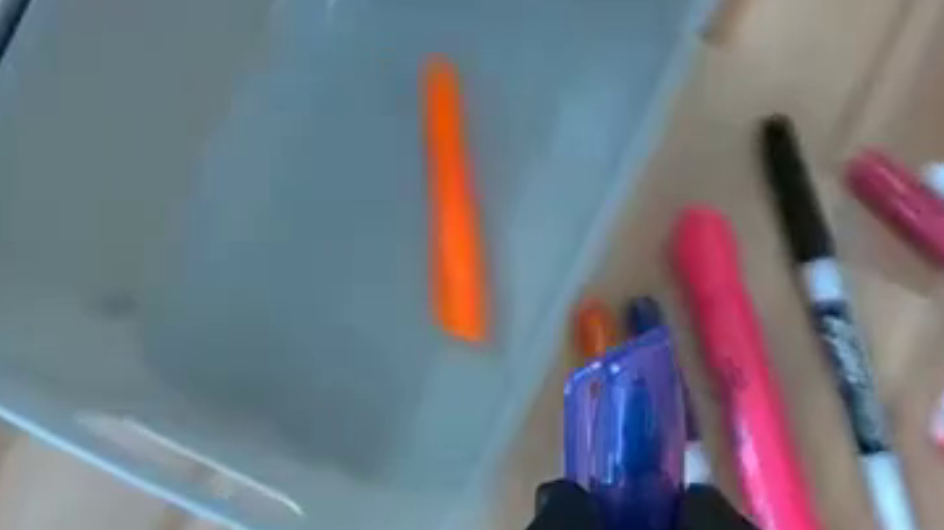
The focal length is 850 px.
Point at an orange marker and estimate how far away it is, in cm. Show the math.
Location: (452, 237)
Edges: (443, 58), (464, 340)
Apparent size = sqrt((464 - 443)^2 + (340 - 58)^2) = 283 px
Real size ≈ 8.9 cm
Distance from the camera = focal length * real size / apparent size = 850 * 8.9 / 283 = 26.7 cm
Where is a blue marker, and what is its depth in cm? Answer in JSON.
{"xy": [620, 418], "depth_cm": 10.2}
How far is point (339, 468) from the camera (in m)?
0.249
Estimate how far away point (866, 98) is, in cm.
26.8
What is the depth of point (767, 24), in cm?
27.0
